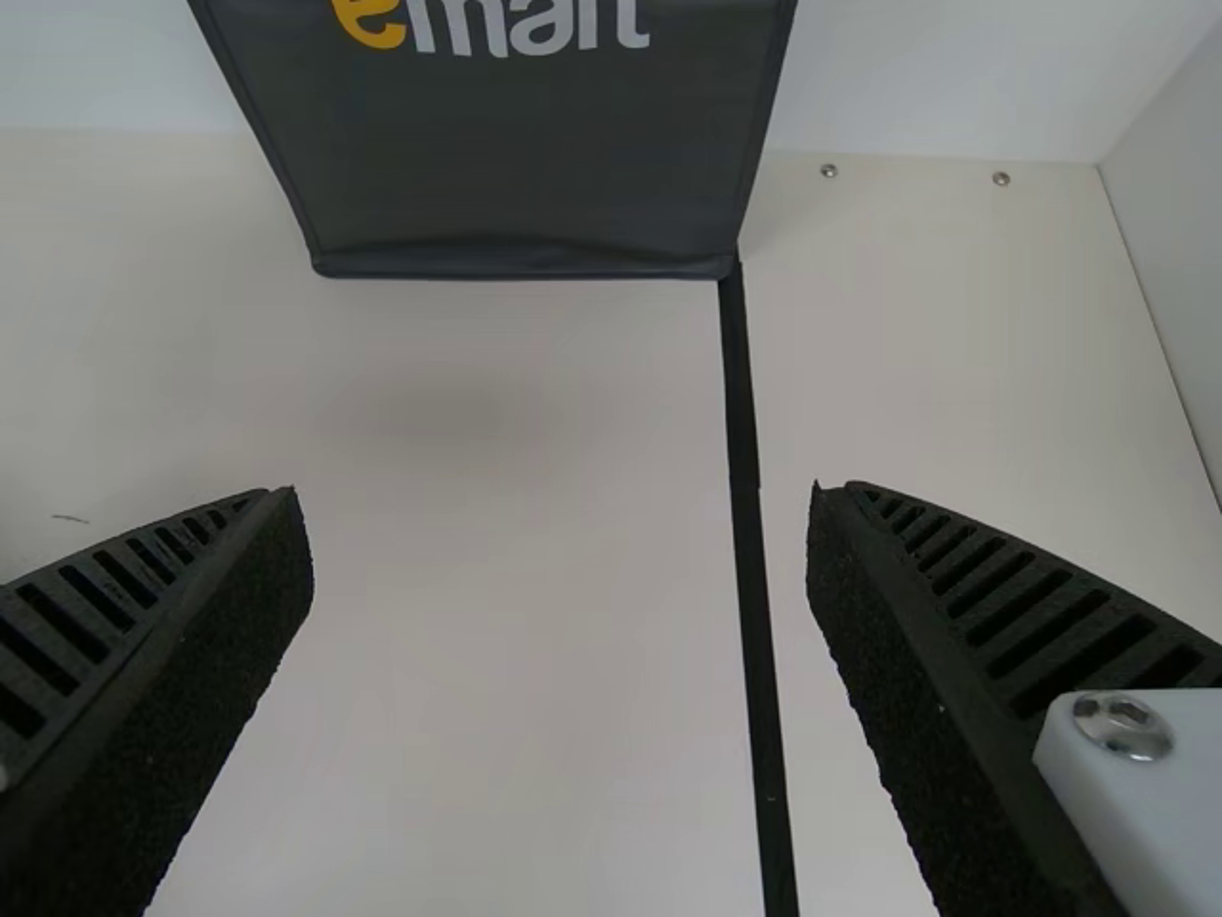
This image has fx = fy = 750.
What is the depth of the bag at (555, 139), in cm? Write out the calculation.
Physical size ≈ 29.0 cm
Endpoints: (258, 139), (762, 139)
Size in pixels = 762 - 258 = 504 px
Depth = focal length × physical size / size in pixels = 750 × 29.0 / 504 = 43.2 cm
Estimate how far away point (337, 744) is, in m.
0.399
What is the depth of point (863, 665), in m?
0.093
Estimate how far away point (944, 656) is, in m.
0.077
